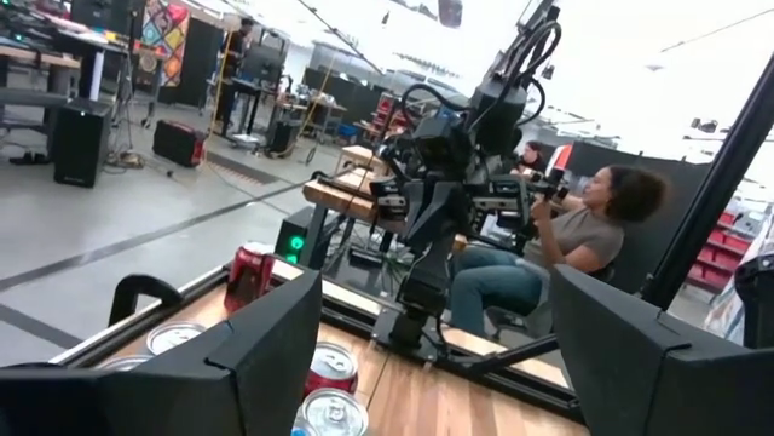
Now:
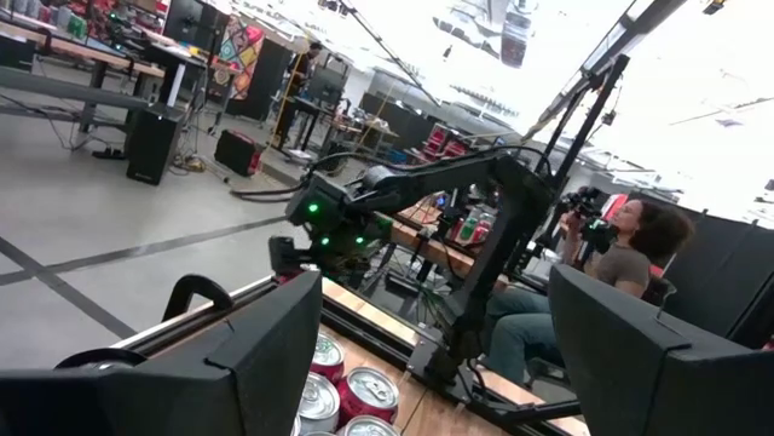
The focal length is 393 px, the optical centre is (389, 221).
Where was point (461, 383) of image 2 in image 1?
[427, 344]
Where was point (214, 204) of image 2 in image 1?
[159, 200]
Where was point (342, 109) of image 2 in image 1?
[285, 87]
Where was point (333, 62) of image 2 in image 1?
[268, 38]
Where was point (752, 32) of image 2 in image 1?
out of view
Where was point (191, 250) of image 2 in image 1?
[140, 251]
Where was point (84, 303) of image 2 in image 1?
[25, 322]
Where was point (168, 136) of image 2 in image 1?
[96, 133]
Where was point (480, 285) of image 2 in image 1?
moved
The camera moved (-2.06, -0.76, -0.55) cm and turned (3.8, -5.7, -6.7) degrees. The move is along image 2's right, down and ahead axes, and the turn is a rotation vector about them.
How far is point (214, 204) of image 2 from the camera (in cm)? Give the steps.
Match in image 1: (159, 200)
Lens distortion: small
With the camera's turn undone = (159, 200) rotated by (-3.8, 5.7, 6.7) degrees = (212, 203)
Parallax in x = 212 − 214 = -2 px, too small to triangulate
Estimated depth ≈ 348.5 cm
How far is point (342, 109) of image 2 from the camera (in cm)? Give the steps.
Match in image 1: (285, 87)
Lens distortion: small
With the camera's turn undone = (285, 87) rotated by (-3.8, 5.7, 6.7) degrees = (342, 109)
Parallax in x = 342 − 342 = 0 px, too small to triangulate
Estimated depth ≈ 542.3 cm
